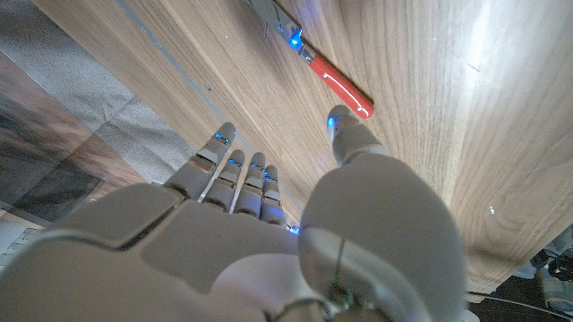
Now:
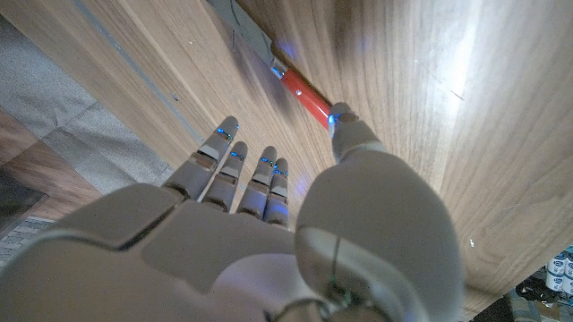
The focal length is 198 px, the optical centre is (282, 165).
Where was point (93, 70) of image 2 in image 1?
[135, 67]
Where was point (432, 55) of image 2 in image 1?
[450, 32]
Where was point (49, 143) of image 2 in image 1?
[101, 136]
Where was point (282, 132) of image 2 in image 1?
[307, 113]
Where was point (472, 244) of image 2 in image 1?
[492, 211]
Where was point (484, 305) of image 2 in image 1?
[507, 274]
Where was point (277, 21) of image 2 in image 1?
[306, 13]
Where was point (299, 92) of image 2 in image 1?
[325, 75]
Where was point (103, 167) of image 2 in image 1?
[144, 155]
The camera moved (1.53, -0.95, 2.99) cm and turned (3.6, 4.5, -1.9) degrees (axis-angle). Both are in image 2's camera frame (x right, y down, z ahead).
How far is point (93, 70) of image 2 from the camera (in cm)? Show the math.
In image 1: (135, 67)
Lens distortion: small, but non-square pixels can throw off triangulation
Estimated depth ≈ 34.1 cm
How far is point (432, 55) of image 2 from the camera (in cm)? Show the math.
In image 1: (450, 32)
Lens distortion: small, but non-square pixels can throw off triangulation
Estimated depth ≈ 12.9 cm
